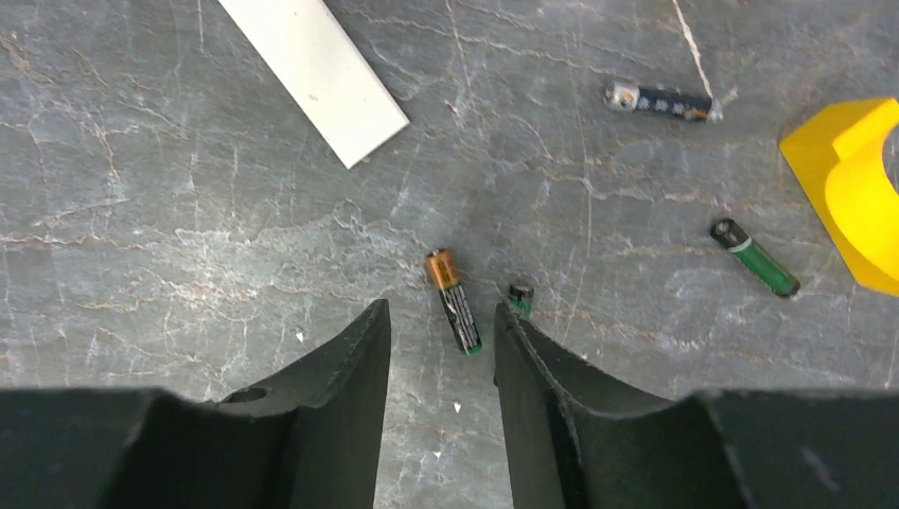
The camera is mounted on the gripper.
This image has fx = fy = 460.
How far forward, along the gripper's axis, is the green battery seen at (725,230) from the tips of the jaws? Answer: 0.040 meters.
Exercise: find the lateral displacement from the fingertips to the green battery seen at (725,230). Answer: Right 0.112 meters.
